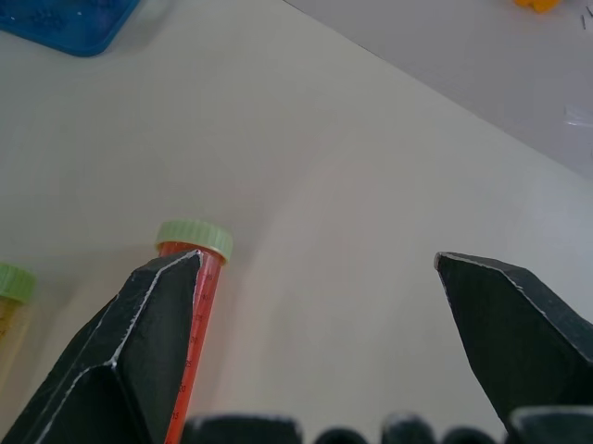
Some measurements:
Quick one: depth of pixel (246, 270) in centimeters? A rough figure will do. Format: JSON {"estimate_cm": 19}
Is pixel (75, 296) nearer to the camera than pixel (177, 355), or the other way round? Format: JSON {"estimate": "pixel (177, 355)"}
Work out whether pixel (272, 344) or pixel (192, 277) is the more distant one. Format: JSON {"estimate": "pixel (272, 344)"}
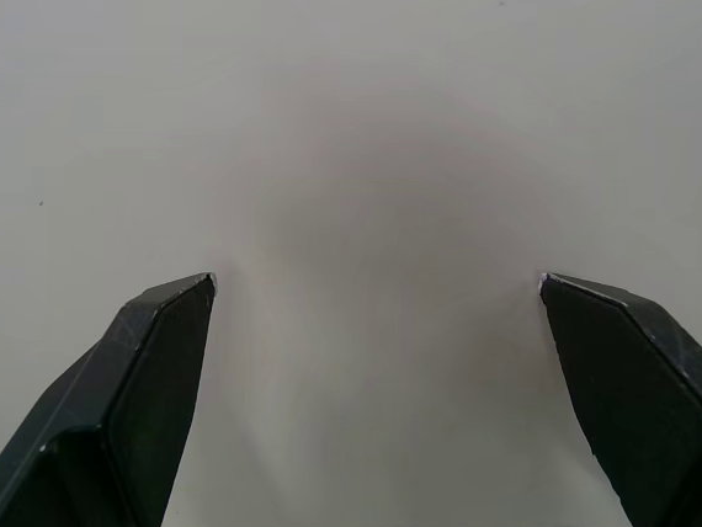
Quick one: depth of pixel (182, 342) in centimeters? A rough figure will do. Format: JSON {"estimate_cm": 8}
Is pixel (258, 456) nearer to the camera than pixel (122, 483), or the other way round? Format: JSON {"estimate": "pixel (122, 483)"}
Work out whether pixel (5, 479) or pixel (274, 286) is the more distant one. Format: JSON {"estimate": "pixel (274, 286)"}
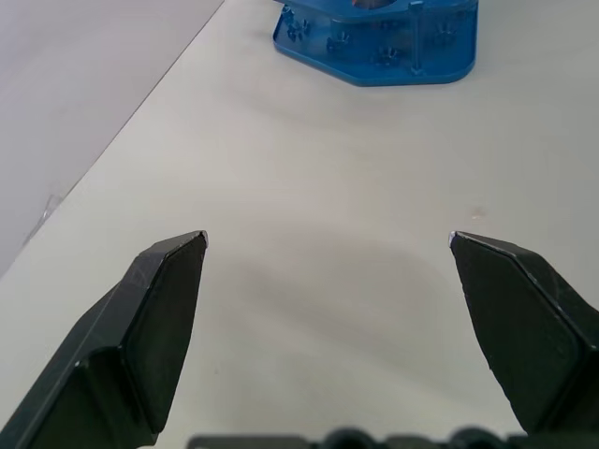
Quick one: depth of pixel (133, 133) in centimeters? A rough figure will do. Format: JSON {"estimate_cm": 28}
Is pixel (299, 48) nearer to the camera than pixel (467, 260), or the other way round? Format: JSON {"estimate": "pixel (467, 260)"}
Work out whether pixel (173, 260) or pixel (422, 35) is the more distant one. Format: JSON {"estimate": "pixel (422, 35)"}
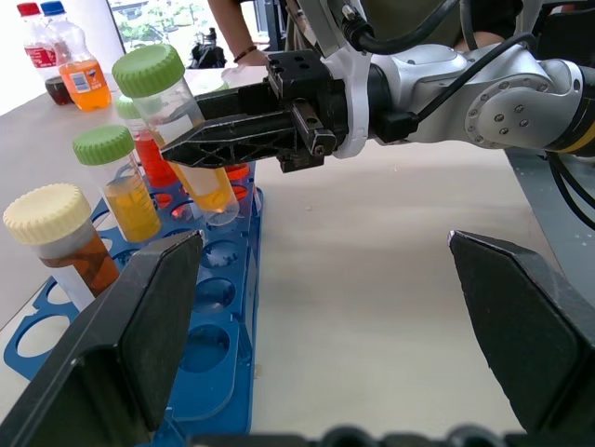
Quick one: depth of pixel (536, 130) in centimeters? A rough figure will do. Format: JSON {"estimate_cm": 24}
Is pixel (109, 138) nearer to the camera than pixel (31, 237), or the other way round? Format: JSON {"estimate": "pixel (31, 237)"}
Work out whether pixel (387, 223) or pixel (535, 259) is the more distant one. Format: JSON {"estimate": "pixel (387, 223)"}
